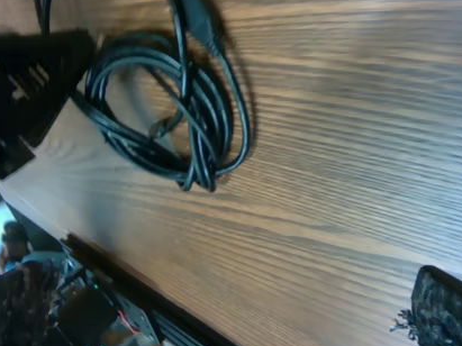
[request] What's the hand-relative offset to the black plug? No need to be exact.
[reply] Head 2cm left, 5cm up and 12cm forward.
